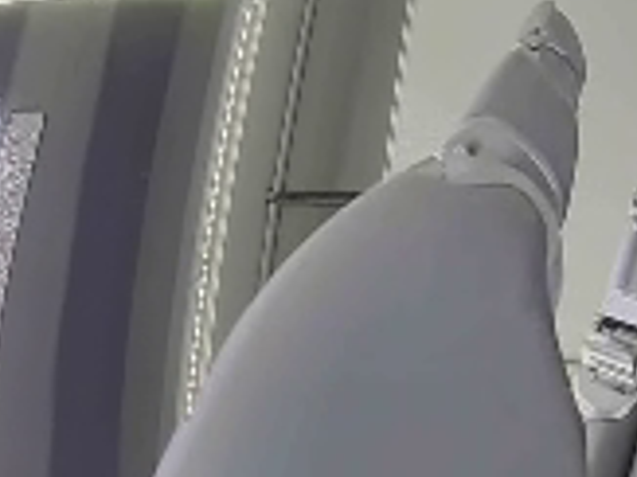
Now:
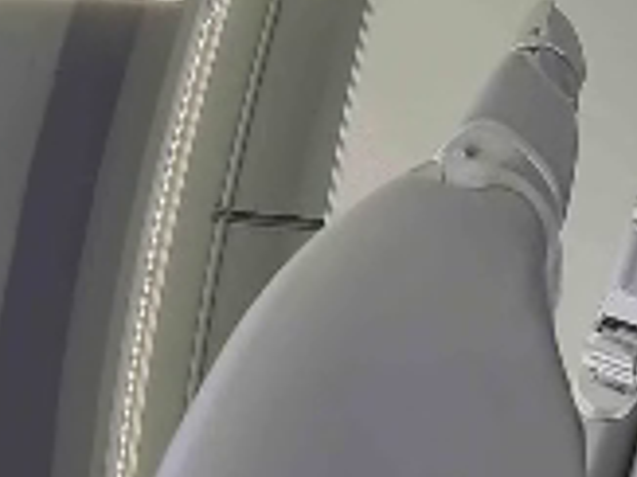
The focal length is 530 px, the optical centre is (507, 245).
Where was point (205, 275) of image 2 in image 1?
[260, 261]
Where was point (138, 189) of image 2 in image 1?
[192, 180]
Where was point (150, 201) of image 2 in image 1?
[204, 190]
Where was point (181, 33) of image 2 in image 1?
[225, 22]
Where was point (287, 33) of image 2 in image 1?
[330, 12]
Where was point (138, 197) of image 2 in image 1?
[192, 188]
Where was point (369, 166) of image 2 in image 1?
[424, 138]
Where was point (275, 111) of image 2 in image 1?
[323, 91]
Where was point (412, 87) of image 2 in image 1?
[464, 57]
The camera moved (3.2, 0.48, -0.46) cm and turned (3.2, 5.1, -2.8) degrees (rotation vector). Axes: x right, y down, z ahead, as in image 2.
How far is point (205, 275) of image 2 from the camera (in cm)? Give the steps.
Match in image 1: (260, 261)
Lens distortion: too large to triangulate
Estimated depth ≈ 179.2 cm
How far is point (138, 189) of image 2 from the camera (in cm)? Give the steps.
Match in image 1: (192, 180)
Lens distortion: too large to triangulate
Estimated depth ≈ 140.2 cm
